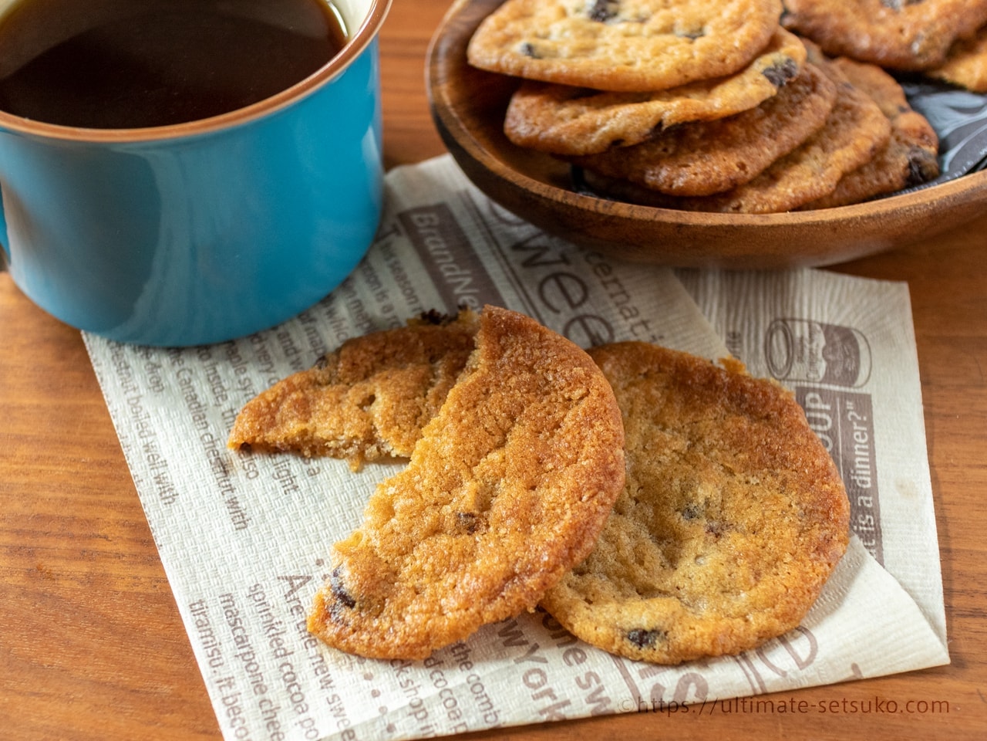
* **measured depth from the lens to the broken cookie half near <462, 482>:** 27.3 centimeters.
